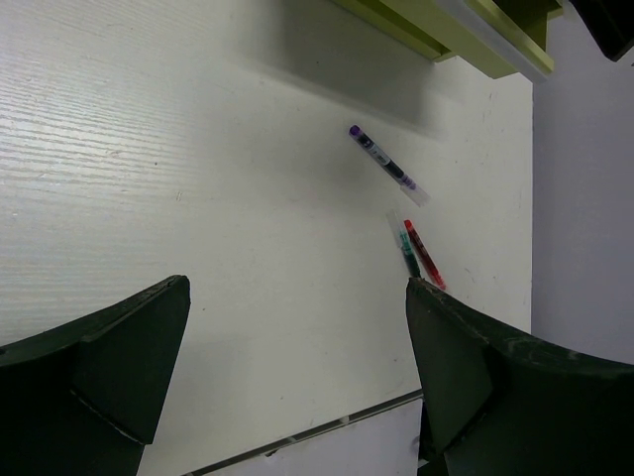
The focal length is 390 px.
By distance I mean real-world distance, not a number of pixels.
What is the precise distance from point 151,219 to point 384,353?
0.286 meters

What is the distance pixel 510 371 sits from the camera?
7.1 cm

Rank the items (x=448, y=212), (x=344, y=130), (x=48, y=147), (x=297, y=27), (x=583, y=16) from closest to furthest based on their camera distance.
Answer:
(x=48, y=147) < (x=583, y=16) < (x=297, y=27) < (x=344, y=130) < (x=448, y=212)

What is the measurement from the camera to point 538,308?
2.376 ft

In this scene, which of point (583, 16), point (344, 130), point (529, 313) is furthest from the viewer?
point (529, 313)

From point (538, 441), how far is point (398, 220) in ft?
1.269

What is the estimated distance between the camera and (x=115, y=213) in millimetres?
251

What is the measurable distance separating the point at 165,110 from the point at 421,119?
314 millimetres

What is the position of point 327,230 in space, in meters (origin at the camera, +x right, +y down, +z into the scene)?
(0.017, -0.011, 0.371)

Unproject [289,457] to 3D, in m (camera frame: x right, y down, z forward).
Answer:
(-0.017, 0.188, 0.338)

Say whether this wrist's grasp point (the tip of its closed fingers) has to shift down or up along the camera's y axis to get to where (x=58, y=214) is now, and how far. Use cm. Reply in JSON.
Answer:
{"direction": "up", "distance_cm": 3.3}

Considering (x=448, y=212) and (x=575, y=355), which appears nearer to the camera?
(x=575, y=355)

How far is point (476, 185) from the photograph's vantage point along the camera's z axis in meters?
0.559

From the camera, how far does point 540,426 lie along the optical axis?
0.204ft

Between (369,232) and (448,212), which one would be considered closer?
(369,232)

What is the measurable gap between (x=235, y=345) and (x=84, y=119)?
190 millimetres

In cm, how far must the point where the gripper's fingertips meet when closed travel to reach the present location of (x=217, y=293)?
16.4

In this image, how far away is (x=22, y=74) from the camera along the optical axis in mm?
219

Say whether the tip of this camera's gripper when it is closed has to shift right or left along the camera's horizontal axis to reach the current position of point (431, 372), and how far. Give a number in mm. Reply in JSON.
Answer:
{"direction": "right", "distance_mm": 42}

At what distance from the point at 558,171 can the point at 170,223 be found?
0.709m

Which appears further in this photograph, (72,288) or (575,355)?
(72,288)

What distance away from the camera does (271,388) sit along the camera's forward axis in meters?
0.330

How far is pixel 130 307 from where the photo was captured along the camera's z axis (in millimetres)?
107

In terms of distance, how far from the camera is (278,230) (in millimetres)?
334

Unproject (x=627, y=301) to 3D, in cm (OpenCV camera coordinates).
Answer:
(51.7, 9.8, 62.6)

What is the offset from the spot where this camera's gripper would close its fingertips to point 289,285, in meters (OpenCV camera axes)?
(-0.012, 0.021, 0.193)

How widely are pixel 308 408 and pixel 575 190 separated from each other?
0.622 metres
